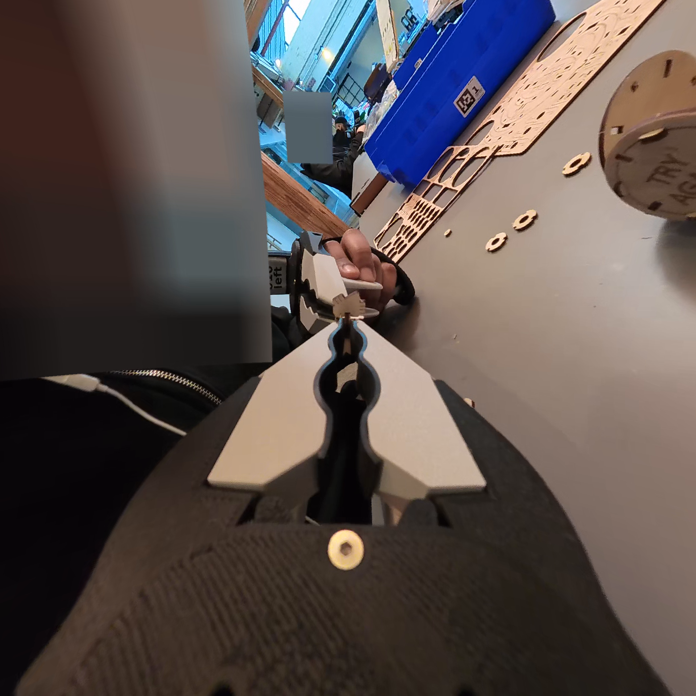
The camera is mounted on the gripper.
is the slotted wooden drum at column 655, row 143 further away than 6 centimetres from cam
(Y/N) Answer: Y
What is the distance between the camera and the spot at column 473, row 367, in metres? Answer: 0.194 metres
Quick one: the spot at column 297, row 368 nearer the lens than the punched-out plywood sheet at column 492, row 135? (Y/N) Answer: Y
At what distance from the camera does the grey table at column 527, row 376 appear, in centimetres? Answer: 16.0 centimetres
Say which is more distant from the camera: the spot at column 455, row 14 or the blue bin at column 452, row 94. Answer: The spot at column 455, row 14
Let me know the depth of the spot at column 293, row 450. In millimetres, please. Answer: 71 millimetres
